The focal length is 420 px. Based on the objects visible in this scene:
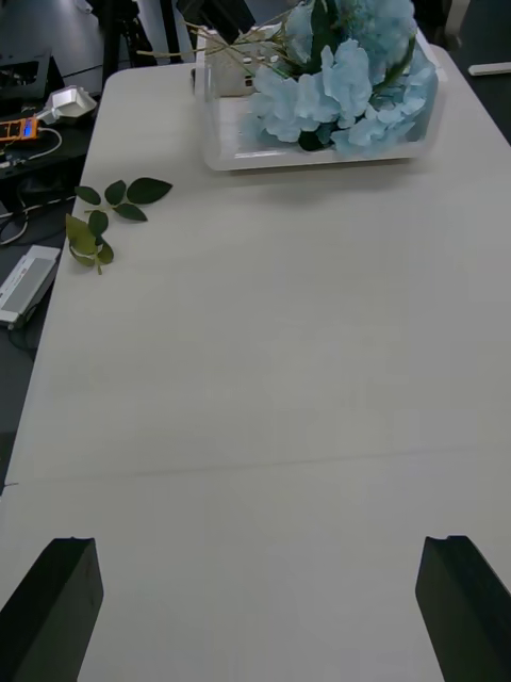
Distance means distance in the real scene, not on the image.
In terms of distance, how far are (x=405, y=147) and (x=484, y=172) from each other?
5.50 inches

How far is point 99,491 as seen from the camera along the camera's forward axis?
0.425 m

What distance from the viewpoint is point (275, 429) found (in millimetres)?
451

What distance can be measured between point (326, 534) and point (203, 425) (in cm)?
16.5

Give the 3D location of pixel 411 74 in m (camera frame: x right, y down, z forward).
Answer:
(0.240, -0.400, 0.617)

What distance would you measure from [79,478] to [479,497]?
0.402 metres

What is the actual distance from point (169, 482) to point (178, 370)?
0.428 feet

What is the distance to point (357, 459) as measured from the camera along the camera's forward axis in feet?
1.407

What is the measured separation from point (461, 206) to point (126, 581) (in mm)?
653

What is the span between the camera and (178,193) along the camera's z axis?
674 millimetres

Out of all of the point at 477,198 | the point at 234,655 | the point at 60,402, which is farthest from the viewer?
the point at 477,198

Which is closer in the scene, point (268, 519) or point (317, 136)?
point (268, 519)

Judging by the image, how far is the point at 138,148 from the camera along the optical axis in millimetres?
748

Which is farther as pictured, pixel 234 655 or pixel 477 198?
pixel 477 198

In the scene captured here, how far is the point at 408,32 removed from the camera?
0.558 meters

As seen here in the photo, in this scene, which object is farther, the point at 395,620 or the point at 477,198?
the point at 477,198

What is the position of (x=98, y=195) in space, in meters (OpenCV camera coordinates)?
(-0.244, -0.236, 0.669)

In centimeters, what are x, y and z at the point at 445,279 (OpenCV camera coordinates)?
(25.8, -8.3, 55.1)

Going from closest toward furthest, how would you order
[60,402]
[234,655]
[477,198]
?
1. [234,655]
2. [60,402]
3. [477,198]

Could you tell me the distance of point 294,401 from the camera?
0.468m

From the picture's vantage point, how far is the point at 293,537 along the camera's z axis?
39.3 cm

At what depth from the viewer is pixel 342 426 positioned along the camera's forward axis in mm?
449

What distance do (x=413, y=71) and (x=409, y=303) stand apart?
0.367 m
